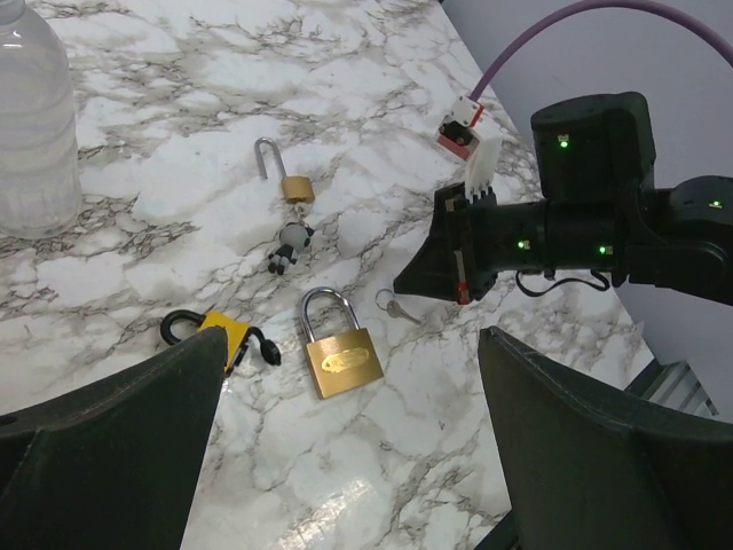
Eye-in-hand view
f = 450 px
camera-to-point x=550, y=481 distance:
3.6 inches.
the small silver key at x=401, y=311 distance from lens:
18.9 inches.
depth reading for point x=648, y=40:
23.6 inches.
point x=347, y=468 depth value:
15.2 inches.
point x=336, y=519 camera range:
14.4 inches.
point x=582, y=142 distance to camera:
11.6 inches.
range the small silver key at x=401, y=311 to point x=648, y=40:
20.0 inches.
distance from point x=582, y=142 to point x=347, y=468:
12.3 inches.
